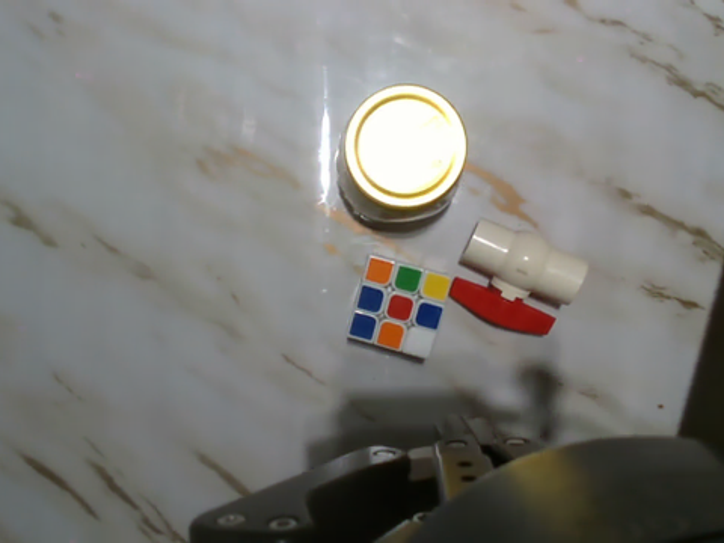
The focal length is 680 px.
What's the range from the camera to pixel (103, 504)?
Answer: 0.484 meters
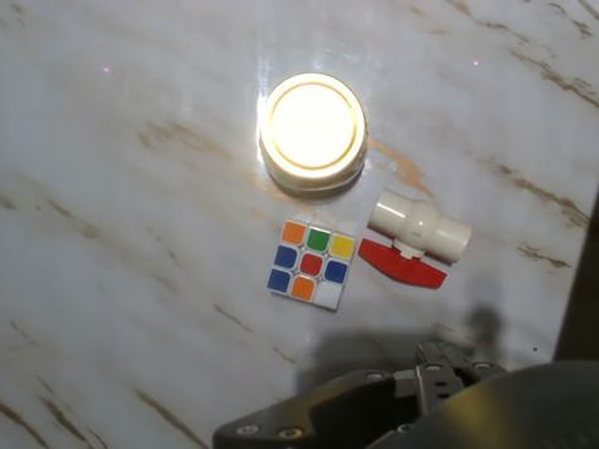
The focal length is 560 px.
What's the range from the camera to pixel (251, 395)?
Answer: 0.466 meters
